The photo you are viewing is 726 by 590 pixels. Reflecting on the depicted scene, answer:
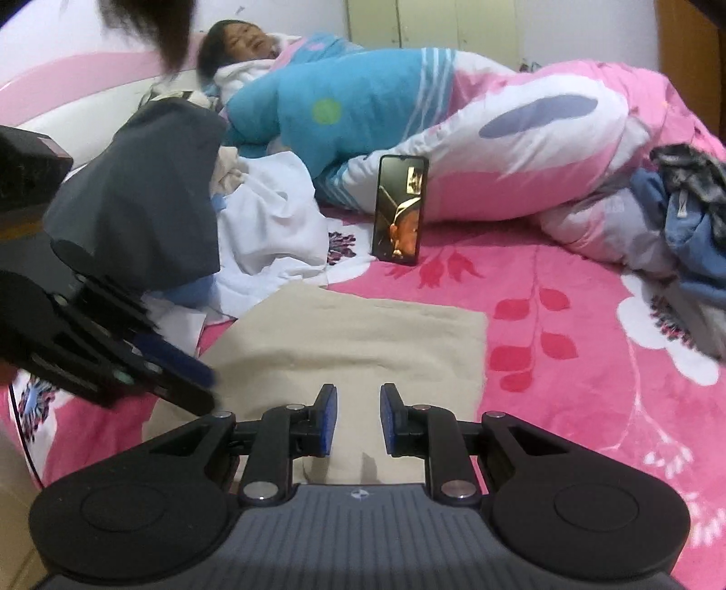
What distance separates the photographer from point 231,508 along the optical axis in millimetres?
50

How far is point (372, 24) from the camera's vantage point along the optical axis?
1524 millimetres

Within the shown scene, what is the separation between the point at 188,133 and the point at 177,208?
10.3 cm

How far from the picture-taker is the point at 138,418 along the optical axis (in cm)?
27.5

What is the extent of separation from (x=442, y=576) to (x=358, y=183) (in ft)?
1.840

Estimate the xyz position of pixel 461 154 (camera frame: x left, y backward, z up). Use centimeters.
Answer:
(-13.9, -41.2, 21.0)

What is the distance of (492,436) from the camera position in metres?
0.076

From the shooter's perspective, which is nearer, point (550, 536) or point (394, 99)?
point (550, 536)

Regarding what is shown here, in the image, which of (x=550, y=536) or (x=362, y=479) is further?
(x=362, y=479)

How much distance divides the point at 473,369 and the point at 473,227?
0.347 metres

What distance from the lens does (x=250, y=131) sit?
0.585 metres

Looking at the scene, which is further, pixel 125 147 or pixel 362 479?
pixel 125 147

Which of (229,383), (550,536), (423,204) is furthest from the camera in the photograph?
(423,204)

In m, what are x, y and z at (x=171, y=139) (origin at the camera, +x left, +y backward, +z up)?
(0.219, -0.310, 0.196)

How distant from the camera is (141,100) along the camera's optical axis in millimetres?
706

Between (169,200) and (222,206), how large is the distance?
131 mm

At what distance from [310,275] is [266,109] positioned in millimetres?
356

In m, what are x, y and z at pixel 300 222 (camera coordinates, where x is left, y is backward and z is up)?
(0.082, -0.452, 0.118)

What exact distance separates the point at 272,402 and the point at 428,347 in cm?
14.5

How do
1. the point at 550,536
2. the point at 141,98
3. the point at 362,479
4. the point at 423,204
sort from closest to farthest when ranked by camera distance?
the point at 550,536
the point at 362,479
the point at 423,204
the point at 141,98

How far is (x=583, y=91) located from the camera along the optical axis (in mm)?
369

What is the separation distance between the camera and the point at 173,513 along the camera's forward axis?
44mm

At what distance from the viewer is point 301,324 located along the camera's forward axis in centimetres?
31.6
